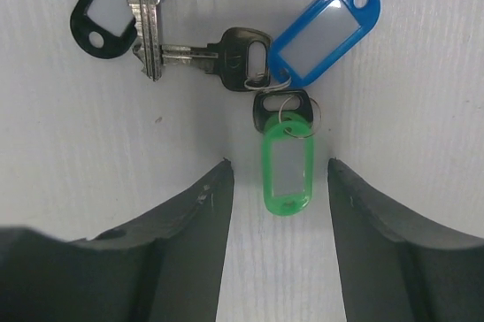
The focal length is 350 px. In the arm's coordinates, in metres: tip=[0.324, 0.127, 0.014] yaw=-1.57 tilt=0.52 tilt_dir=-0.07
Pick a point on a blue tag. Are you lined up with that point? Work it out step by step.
Blue tag: at (344, 14)
Going straight down, the gripper lands at: (280, 165)
Gap right in the picture ≈ 0.025 m
Gap up in the picture ≈ 0.063 m
Picture right, in the arm's axes = (cos(yaw), sin(yaw)) = (cos(-1.57), sin(-1.57)) = (0.001, -1.000)
Picture up, in the arm's axes = (-sin(yaw), cos(yaw)) = (1.000, 0.001)
Move = gap right * picture right + gap up * picture up = 0.025 * (0.001, -1.000) + 0.063 * (1.000, 0.001) = (0.063, -0.025) m
Goal = tip + move = (0.324, 0.127) + (0.063, -0.025) = (0.387, 0.102) m
Length of the move = sqrt(0.063^2 + (-0.025)^2) = 0.068 m
Lined up (within 0.02 m)? 0.068 >= 0.02, so no
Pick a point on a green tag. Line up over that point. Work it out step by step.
Green tag: at (287, 154)
Going straight down, the gripper lands at: (280, 165)
Gap right in the picture ≈ 0.003 m
Gap up in the picture ≈ 0.005 m
Picture right, in the arm's axes = (cos(yaw), sin(yaw)) = (cos(-1.57), sin(-1.57)) = (0.001, -1.000)
Picture up, in the arm's axes = (-sin(yaw), cos(yaw)) = (1.000, 0.001)
Move = gap right * picture right + gap up * picture up = 0.003 * (0.001, -1.000) + 0.005 * (1.000, 0.001) = (0.005, -0.003) m
Goal = tip + move = (0.324, 0.127) + (0.005, -0.003) = (0.329, 0.124) m
Length of the move = sqrt(0.005^2 + (-0.003)^2) = 0.006 m
Lined up before moving (within 0.02 m)? 0.006 < 0.02, so yes
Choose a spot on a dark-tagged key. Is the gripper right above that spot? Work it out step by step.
Dark-tagged key: at (261, 114)
Going straight down, the gripper lands at: (280, 165)
Gap right in the picture ≈ -0.007 m
Gap up in the picture ≈ 0.023 m
Picture right, in the arm's axes = (cos(yaw), sin(yaw)) = (cos(-1.57), sin(-1.57)) = (0.001, -1.000)
Picture up, in the arm's axes = (-sin(yaw), cos(yaw)) = (1.000, 0.001)
Move = gap right * picture right + gap up * picture up = -0.007 * (0.001, -1.000) + 0.023 * (1.000, 0.001) = (0.023, 0.007) m
Goal = tip + move = (0.324, 0.127) + (0.023, 0.007) = (0.347, 0.134) m
Length of the move = sqrt(0.023^2 + 0.007^2) = 0.024 m
Lined up (within 0.02 m)? 0.024 >= 0.02, so no
